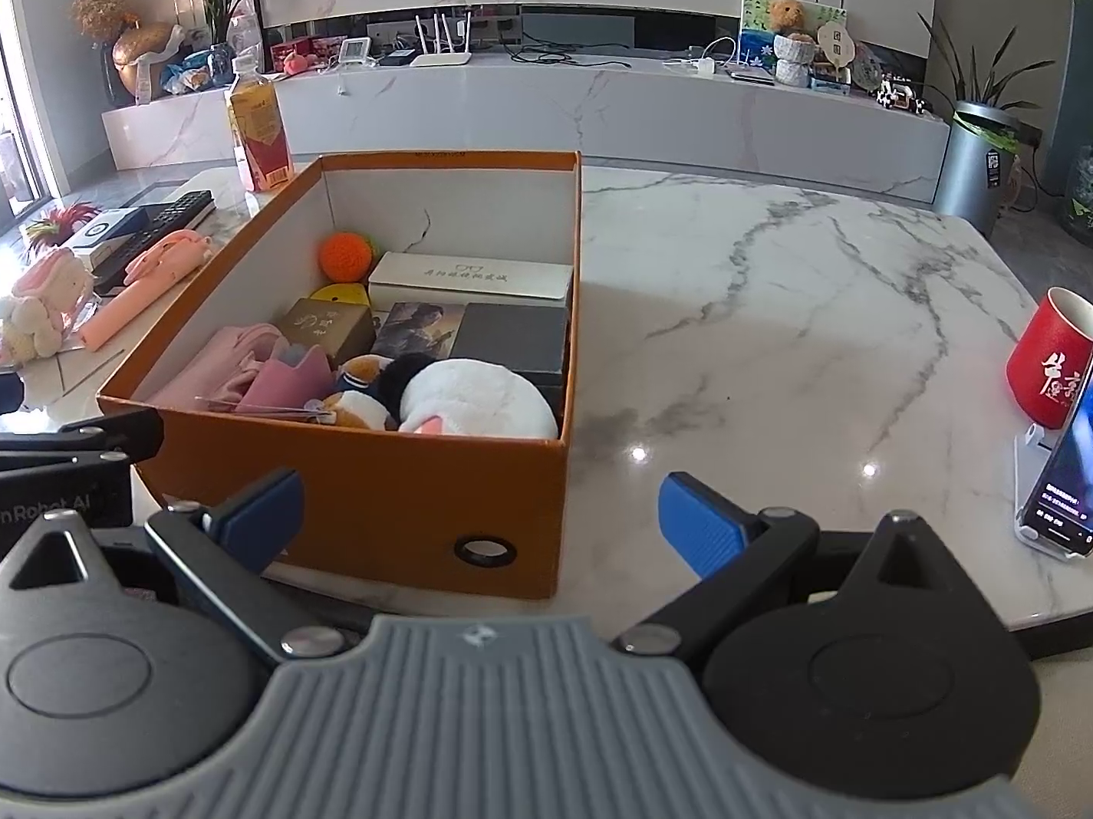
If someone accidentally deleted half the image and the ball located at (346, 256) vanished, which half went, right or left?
Left
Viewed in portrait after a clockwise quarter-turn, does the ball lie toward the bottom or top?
Top
